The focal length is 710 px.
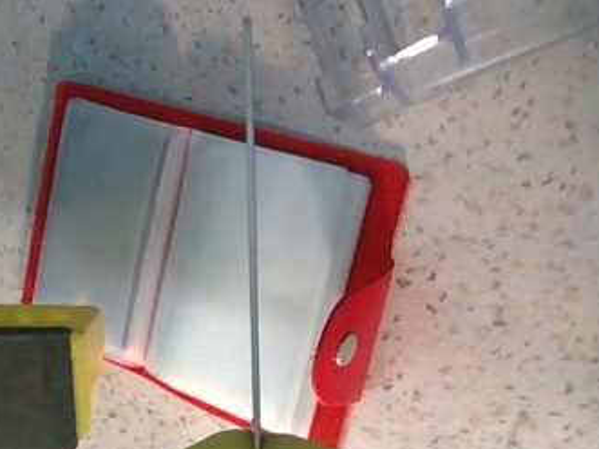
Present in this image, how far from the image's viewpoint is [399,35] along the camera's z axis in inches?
9.03

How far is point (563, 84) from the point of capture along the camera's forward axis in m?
0.207

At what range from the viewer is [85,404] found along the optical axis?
0.651ft

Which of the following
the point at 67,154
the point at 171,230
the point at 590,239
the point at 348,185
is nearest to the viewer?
the point at 590,239

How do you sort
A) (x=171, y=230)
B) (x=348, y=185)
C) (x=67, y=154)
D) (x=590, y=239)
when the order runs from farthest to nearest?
(x=67, y=154) → (x=171, y=230) → (x=348, y=185) → (x=590, y=239)

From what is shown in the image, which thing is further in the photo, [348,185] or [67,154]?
[67,154]

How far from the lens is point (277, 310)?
24.8 cm

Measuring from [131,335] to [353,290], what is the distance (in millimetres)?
94

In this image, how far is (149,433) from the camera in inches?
11.21

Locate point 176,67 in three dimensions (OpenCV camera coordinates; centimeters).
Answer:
(-4.8, -6.1, 27.1)

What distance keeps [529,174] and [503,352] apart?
0.054 metres

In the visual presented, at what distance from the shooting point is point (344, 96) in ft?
0.784

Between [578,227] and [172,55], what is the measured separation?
15.8 cm

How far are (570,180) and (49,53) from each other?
0.218m

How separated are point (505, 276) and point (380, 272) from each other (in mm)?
38

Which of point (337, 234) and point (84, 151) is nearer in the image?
point (337, 234)

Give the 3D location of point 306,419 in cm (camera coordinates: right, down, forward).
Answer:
(0.2, 6.7, 24.8)

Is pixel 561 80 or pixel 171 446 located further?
pixel 171 446

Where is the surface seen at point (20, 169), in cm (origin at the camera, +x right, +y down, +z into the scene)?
(-12.6, -2.5, 31.3)

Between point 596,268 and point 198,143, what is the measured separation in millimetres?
137

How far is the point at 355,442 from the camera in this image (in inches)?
9.55

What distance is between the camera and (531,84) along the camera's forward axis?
0.694 ft

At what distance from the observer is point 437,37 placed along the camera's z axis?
0.733ft
